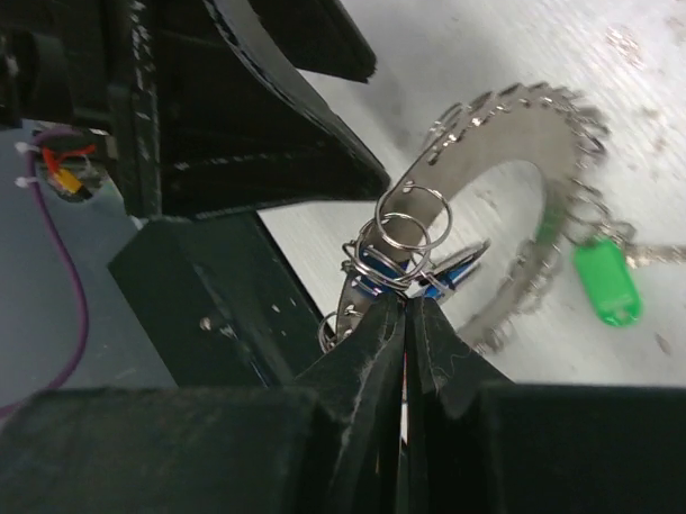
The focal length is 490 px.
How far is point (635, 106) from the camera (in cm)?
23.6
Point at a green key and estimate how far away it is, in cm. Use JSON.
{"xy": [608, 286], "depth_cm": 22.8}
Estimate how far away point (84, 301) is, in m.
0.38
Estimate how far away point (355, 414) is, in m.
0.06
